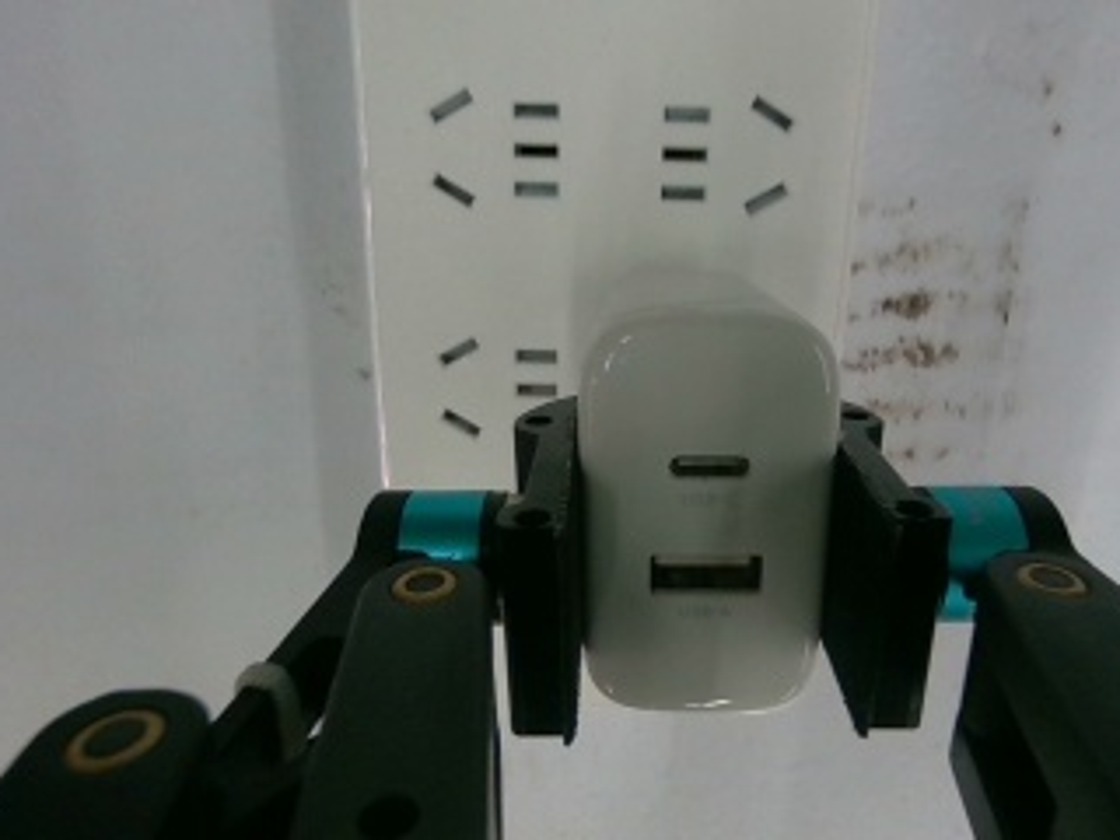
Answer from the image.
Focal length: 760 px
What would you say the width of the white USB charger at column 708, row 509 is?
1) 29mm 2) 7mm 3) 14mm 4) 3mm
1) 29mm
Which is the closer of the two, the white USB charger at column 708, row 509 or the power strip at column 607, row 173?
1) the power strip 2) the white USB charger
2) the white USB charger
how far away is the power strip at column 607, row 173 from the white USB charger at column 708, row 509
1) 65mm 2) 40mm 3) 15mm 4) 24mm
1) 65mm
